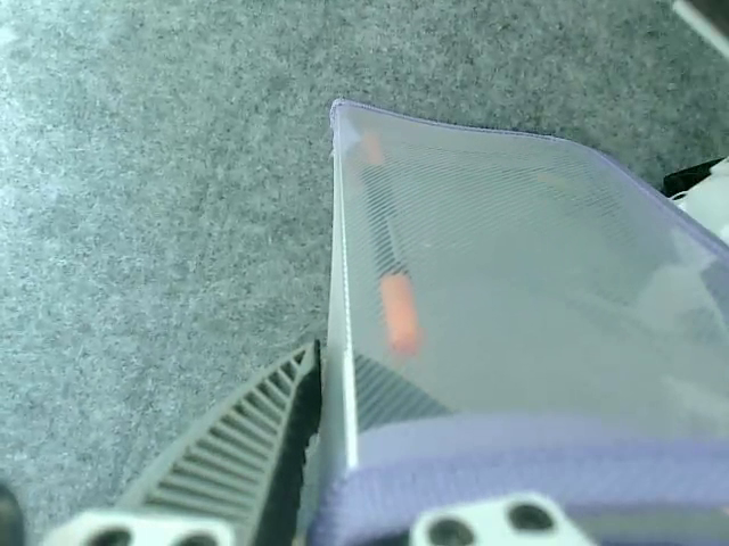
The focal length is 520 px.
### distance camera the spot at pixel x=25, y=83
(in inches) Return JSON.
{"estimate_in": 8.5}

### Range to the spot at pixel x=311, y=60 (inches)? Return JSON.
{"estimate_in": 8.8}

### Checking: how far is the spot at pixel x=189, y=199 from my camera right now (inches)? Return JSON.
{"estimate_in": 9.1}

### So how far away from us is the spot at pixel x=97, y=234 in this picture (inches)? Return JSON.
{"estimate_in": 9.1}

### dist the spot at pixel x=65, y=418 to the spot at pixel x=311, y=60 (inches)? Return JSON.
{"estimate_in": 7.9}

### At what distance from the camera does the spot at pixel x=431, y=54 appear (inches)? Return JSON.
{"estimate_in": 9.0}

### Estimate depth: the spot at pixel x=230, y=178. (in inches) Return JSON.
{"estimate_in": 9.1}

